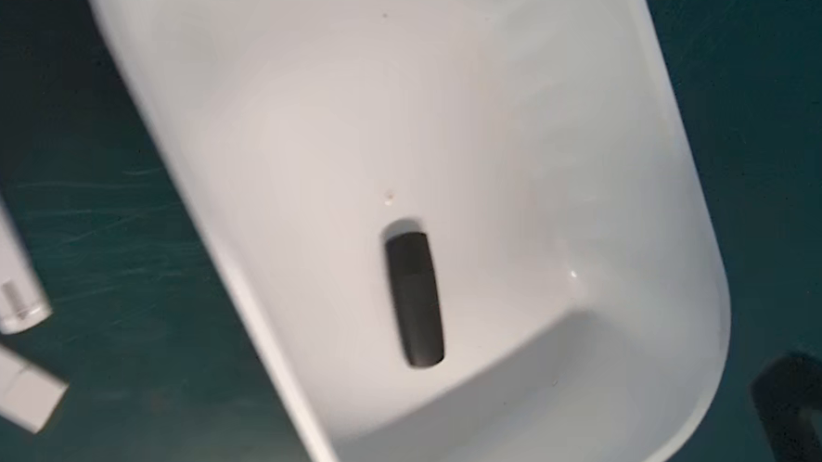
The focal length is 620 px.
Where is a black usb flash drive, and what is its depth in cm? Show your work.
Pixel: (415, 297)
Opposite edges: (400, 221), (428, 368)
Span in pixels = √((428 - 400)² + (368 - 221)²) = 150 px
Real span ≈ 6.0 cm
Depth = focal length · real span / span in pixels = 620 · 6.0 / 150 = 24.8 cm
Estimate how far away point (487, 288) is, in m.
0.274
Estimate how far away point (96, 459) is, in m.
0.239
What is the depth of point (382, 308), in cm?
26.2
